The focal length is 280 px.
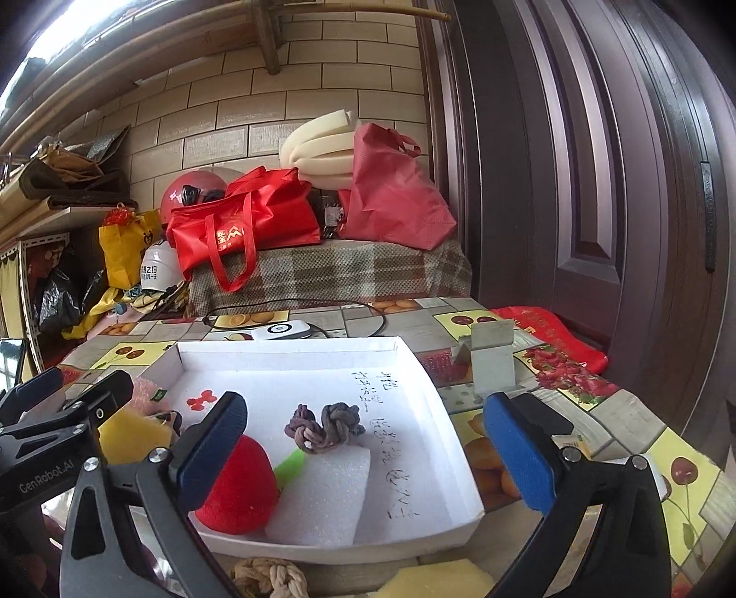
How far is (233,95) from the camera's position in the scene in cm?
75.9

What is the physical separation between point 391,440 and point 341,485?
76 mm

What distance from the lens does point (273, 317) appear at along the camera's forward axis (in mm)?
536

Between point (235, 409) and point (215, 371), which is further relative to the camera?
point (215, 371)

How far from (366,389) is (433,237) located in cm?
44.1

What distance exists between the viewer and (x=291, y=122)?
83.8 centimetres

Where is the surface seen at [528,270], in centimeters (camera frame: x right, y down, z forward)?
(47.1, -11.9, 71.4)

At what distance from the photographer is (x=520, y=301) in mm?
740

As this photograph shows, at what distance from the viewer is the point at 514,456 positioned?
0.250 feet

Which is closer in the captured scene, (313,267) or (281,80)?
(313,267)

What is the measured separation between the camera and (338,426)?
184 mm

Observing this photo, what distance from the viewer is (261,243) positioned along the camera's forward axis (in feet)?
2.05

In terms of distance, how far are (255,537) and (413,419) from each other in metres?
0.17

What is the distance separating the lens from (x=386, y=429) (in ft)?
0.78

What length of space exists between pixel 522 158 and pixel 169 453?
89.2cm

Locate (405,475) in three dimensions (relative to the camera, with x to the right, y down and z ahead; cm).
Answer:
(3.1, 12.3, 18.6)

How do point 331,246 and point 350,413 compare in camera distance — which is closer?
point 350,413
